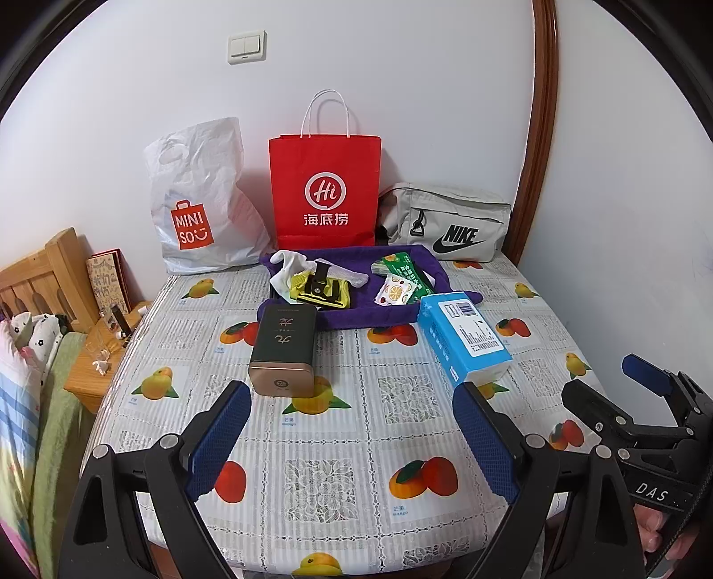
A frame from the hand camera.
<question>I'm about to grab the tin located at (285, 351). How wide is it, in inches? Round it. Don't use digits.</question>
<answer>three inches</answer>
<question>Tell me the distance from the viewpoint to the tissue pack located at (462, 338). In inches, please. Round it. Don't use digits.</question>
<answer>fourteen inches</answer>
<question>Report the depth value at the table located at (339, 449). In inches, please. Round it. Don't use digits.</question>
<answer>twelve inches</answer>
